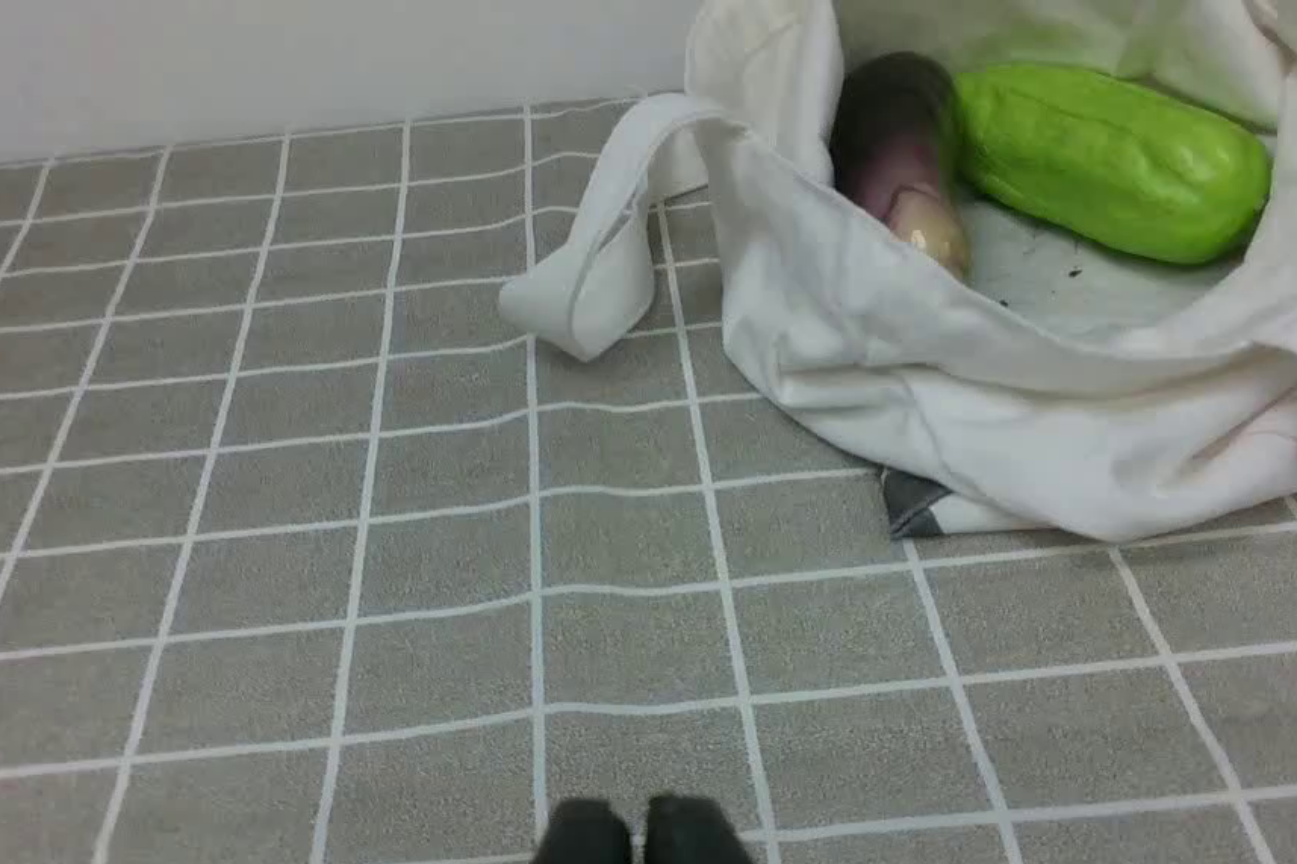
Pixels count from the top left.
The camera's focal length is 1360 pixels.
> Estimate the green gourd at [1093, 153]'s real width, not how big it looks in the image. A rough figure will do.
5cm
> Give me a length estimate for the green gourd at [1093, 153]. A rough figure will do.
10cm
> need distance the green gourd at [1093, 153] to the bag at [1120, 406]
A rough figure will do.
11cm
> which one closer to camera, the green gourd at [1093, 153] or the bag at [1120, 406]?
The bag
